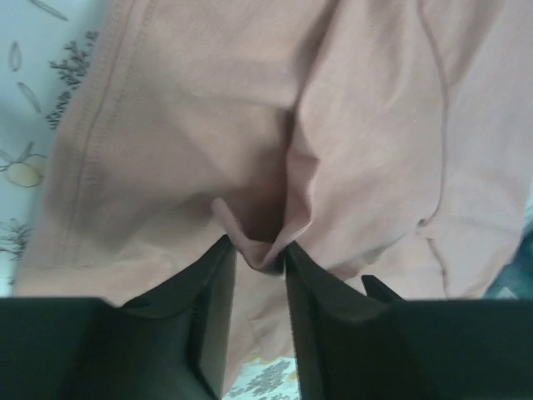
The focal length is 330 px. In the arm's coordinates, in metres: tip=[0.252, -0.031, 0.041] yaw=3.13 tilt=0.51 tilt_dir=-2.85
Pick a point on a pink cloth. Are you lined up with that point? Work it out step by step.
Pink cloth: at (358, 129)
Where the gripper would land: (256, 242)
Error right in the image ~ 0.073 m
Error up in the image ~ 0.028 m
Image right, in the arm's axes = (cos(yaw), sin(yaw)) = (cos(3.13), sin(3.13)) = (-1.000, 0.012)
Image up, in the arm's axes = (-sin(yaw), cos(yaw)) = (-0.012, -1.000)
Move = error right * image right + error up * image up = 0.073 * (-1.000, 0.012) + 0.028 * (-0.012, -1.000) = (-0.073, -0.027) m
Target = tip + move = (0.252, -0.031) + (-0.073, -0.027) = (0.179, -0.058) m
Length of the move = sqrt((-0.073)**2 + (-0.027)**2) = 0.078 m
Lined up (within 0.02 m)? 0.078 >= 0.02, so no
